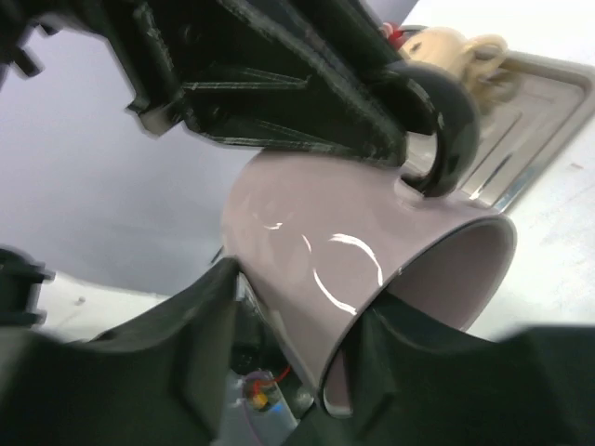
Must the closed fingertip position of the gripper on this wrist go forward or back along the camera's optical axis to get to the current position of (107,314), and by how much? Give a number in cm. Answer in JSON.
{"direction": "forward", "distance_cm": 23.1}

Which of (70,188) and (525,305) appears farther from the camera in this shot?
(70,188)

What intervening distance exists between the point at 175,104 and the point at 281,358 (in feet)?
1.508

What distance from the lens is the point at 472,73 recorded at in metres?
0.470

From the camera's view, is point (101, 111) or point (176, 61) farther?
point (101, 111)

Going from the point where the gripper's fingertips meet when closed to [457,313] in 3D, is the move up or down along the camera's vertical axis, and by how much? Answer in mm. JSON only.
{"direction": "down", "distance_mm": 20}

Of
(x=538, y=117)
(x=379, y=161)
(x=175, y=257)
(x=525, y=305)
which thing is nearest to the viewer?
(x=379, y=161)

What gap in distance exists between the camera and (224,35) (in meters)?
0.118

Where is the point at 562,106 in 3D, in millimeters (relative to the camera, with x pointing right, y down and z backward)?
(299, -129, -404)

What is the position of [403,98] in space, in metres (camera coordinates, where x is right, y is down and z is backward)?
(0.030, -0.034, -0.100)

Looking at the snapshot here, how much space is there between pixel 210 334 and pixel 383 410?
0.152 ft

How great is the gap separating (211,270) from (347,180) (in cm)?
5.6

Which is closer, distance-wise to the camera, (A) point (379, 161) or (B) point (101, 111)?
(A) point (379, 161)

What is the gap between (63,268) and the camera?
65.0 cm

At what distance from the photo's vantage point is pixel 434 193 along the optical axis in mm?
105

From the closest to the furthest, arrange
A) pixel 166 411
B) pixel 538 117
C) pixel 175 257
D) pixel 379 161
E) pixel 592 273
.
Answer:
pixel 166 411, pixel 379 161, pixel 592 273, pixel 538 117, pixel 175 257

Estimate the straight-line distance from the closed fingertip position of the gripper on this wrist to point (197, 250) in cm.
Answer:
64.1

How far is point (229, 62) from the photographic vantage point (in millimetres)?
126

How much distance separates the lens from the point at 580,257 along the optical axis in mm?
344

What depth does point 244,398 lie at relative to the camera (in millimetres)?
577

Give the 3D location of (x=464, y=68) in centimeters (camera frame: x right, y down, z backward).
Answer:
(21.1, -19.2, -45.4)

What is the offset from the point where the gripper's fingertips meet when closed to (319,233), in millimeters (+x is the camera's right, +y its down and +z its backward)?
(11, -15, 32)

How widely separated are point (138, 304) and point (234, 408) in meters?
0.288

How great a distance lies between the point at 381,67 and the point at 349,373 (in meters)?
0.096

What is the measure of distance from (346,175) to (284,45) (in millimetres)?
45

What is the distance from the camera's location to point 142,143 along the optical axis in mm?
596

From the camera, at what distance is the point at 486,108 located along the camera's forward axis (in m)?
0.469
